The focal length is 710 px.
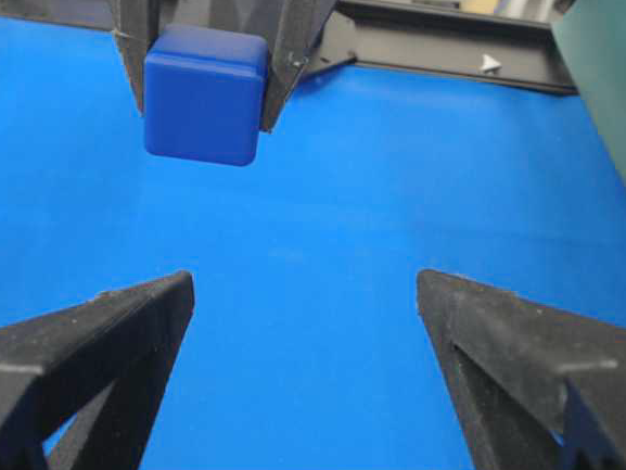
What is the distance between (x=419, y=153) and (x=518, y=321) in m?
0.57

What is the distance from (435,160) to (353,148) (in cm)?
7.8

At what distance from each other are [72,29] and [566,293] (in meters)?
0.55

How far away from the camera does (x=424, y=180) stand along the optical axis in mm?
637

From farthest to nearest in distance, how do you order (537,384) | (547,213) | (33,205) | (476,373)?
(547,213) → (33,205) → (476,373) → (537,384)

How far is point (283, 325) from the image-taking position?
1.603 ft

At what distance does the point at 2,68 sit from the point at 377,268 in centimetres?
40.0

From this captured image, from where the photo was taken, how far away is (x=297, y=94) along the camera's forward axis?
70.8 centimetres

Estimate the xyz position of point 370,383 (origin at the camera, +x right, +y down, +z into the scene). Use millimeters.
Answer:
(38, 98, 464)

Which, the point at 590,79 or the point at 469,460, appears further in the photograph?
the point at 590,79

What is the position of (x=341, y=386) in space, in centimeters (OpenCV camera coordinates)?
(1.8, 9.9, 45.8)

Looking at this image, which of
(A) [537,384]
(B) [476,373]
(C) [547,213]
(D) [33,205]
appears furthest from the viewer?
(C) [547,213]

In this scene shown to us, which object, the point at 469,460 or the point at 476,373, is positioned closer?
the point at 476,373

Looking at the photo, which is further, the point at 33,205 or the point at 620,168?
the point at 620,168

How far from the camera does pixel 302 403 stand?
0.44m

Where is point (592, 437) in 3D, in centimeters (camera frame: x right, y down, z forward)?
(3.2, 2.3, 8.0)

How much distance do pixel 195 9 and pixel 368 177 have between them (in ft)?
0.99

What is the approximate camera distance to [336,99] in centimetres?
71.3

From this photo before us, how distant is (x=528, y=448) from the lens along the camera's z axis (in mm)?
117

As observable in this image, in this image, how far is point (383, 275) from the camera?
0.54 m

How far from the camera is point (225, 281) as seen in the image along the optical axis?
0.51 m

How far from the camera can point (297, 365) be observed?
465mm
